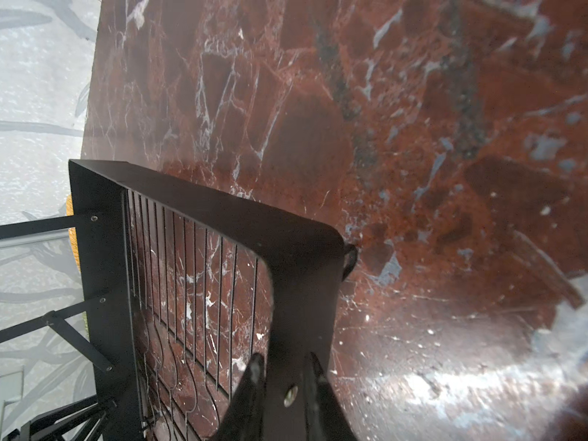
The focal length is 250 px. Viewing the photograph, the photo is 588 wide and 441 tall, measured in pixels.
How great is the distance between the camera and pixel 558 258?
0.089 m

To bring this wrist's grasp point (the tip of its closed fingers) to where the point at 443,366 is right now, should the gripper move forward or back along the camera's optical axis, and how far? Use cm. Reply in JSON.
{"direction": "forward", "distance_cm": 2.2}

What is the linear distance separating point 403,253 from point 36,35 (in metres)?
0.526

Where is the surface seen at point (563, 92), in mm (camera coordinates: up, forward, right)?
(38, 83, 85)

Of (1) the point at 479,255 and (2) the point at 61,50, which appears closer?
(1) the point at 479,255

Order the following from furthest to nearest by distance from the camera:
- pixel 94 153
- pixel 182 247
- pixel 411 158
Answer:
pixel 94 153
pixel 182 247
pixel 411 158

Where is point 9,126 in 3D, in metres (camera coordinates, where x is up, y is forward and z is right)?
(0.154, 0.409, -0.499)

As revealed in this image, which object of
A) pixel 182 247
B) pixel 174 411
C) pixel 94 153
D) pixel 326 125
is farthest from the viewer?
pixel 94 153

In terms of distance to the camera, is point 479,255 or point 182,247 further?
point 182,247

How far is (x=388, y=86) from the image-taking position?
0.113m

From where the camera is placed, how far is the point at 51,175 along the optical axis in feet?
1.766

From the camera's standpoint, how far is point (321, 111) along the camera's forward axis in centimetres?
13.6

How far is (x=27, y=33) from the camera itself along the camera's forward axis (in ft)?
1.052

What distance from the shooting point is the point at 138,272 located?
352mm

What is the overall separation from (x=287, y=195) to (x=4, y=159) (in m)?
0.641

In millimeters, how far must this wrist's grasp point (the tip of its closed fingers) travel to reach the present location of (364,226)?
72

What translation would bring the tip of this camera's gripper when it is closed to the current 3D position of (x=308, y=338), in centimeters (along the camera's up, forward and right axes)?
(0.7, 0.4, 1.0)

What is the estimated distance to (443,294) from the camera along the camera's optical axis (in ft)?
0.368

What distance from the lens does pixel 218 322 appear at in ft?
0.760

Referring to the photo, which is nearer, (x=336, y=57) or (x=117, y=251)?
(x=336, y=57)

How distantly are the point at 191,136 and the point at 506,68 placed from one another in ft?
0.694

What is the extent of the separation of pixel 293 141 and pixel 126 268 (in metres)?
0.301

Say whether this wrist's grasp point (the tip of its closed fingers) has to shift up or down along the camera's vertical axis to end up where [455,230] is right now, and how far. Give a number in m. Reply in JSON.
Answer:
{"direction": "up", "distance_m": 0.047}

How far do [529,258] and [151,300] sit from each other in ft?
1.258

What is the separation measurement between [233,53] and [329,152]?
0.101 metres

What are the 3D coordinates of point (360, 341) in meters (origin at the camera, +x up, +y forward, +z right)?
(-0.063, 0.142, 0.037)

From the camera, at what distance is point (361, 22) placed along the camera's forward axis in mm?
116
